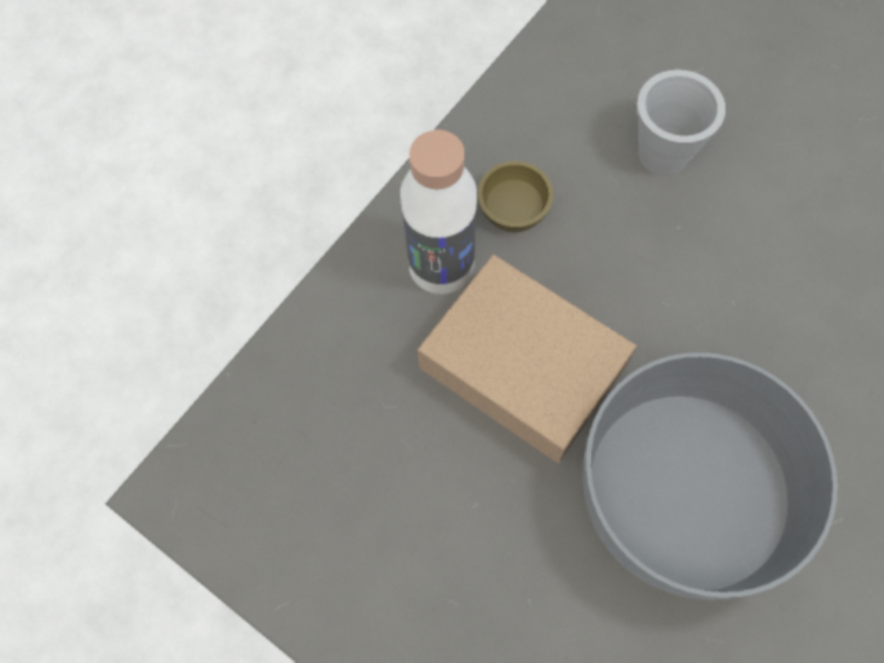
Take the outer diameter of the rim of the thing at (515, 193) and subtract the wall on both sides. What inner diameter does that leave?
4.5 cm

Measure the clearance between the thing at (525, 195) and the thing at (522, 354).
3.2 cm

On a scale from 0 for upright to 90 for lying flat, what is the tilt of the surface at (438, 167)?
90°

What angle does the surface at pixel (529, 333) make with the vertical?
90°

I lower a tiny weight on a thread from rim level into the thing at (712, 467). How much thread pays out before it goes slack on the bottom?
5.4 cm

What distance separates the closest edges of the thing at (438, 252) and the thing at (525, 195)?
1.9 cm

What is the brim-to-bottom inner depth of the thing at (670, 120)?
5.6 cm

